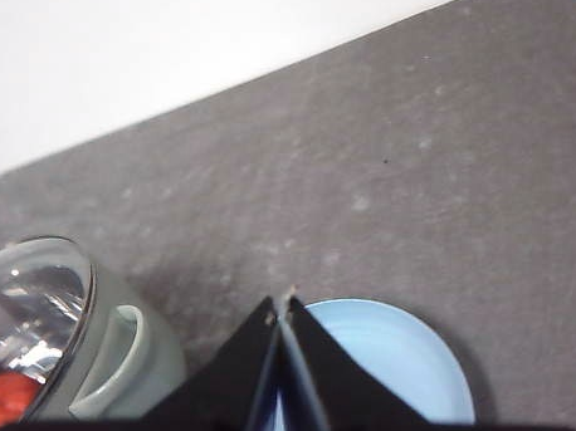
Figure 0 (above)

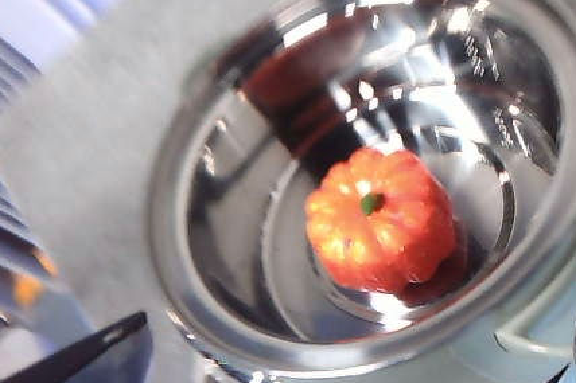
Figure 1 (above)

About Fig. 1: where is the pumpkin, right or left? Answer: Right
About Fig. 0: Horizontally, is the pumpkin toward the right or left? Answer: Left
